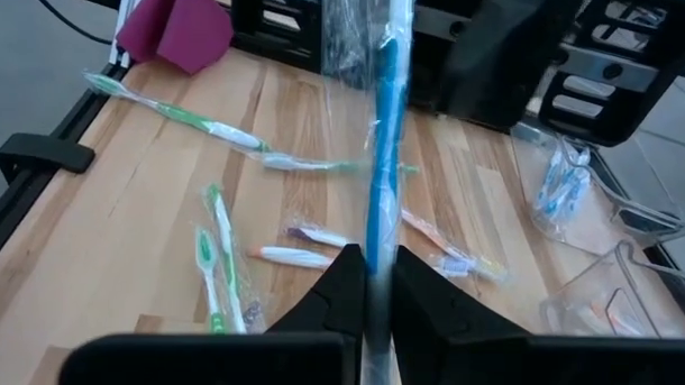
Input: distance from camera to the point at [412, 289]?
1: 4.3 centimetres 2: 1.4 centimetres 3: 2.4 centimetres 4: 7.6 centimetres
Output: 4
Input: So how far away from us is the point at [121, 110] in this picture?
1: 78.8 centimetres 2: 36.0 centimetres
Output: 2
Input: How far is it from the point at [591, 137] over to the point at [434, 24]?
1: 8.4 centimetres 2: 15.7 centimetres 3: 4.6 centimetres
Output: 1
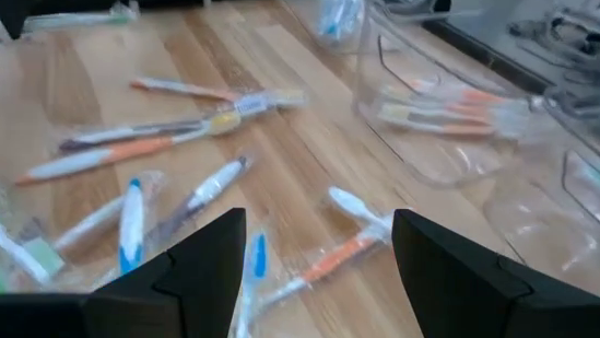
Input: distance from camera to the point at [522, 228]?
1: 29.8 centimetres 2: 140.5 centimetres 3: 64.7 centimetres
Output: 1
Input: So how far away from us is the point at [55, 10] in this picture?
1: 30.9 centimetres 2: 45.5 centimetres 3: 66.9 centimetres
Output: 2
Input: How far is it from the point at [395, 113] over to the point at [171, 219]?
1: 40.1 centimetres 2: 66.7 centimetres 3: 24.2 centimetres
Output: 3
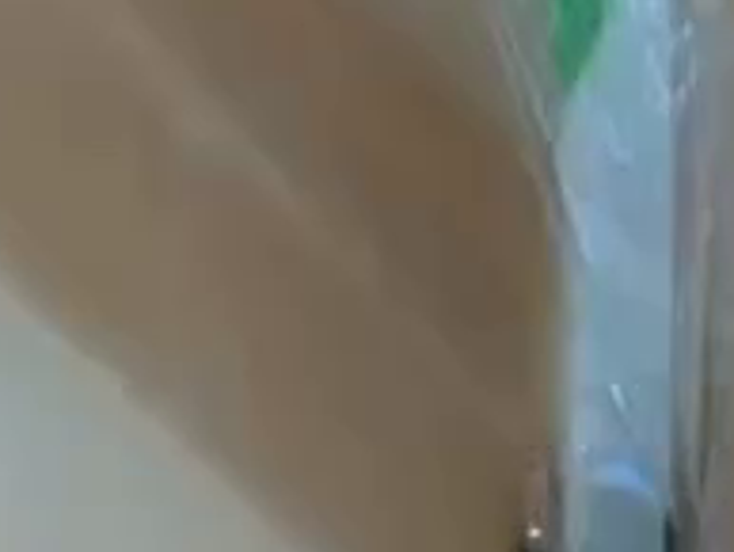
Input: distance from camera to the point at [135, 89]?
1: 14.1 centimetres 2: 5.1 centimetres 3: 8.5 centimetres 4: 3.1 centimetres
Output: 3
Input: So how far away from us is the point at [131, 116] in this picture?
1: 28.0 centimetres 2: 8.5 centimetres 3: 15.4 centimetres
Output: 2
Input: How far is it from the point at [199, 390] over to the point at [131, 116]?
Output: 2.1 centimetres
